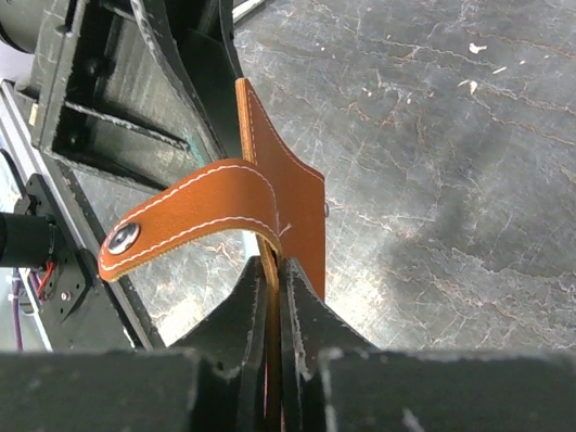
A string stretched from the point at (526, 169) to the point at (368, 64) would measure 136 millimeters.
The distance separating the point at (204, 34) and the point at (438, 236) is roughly 186 millimeters.
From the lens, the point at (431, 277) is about 300 millimeters away.
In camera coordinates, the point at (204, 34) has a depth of 224 millimeters.
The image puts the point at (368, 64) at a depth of 344 millimeters.
